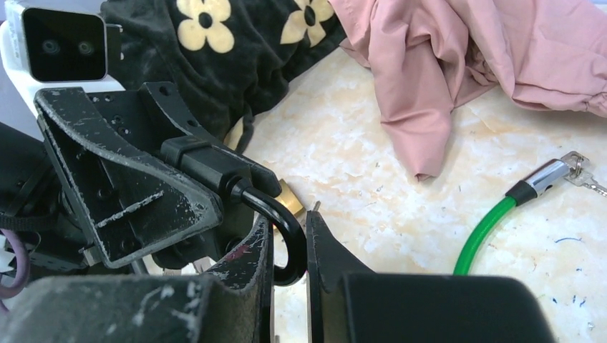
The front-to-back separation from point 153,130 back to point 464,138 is 18.5 cm.
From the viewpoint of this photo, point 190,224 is 13.8 cm away.
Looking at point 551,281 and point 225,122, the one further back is point 225,122.
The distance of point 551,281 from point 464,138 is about 18.0 cm.
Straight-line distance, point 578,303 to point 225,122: 49.4 cm.
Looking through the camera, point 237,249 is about 9.6 cm away.
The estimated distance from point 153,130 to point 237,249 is 13.6 cm.
